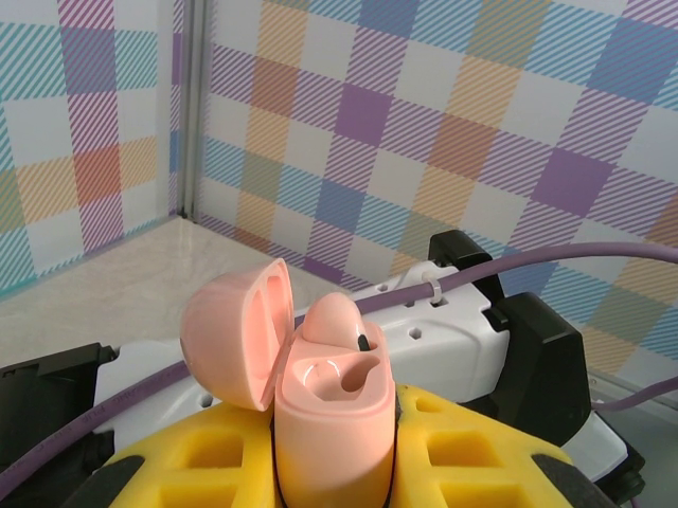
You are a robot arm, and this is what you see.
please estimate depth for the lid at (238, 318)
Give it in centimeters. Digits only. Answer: 6
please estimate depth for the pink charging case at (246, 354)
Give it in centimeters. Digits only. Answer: 6
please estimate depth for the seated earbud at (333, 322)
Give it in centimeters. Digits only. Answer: 8
